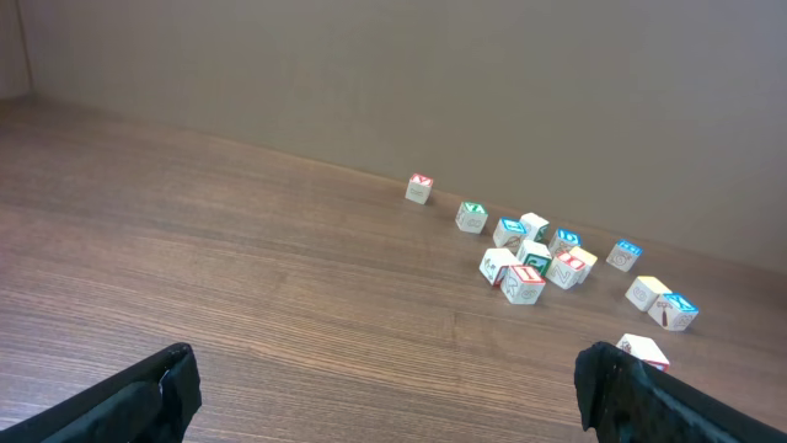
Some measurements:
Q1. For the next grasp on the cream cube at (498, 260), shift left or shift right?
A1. Right

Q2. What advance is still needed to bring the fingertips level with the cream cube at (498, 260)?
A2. 0.306 meters

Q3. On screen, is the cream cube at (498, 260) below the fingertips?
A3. No

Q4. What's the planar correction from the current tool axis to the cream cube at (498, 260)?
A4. 0.113 meters to the right / 0.158 meters down

